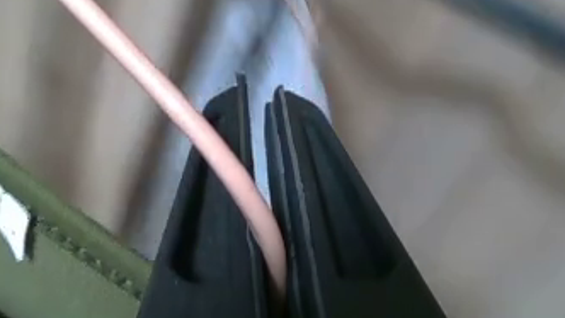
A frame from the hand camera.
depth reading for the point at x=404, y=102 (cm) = 62.4
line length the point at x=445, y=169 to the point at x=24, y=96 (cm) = 68.4
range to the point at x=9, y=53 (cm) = 83.7
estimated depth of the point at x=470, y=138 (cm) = 63.7
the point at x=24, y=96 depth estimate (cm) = 89.8
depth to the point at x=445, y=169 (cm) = 67.5
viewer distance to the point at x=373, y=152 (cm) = 68.3
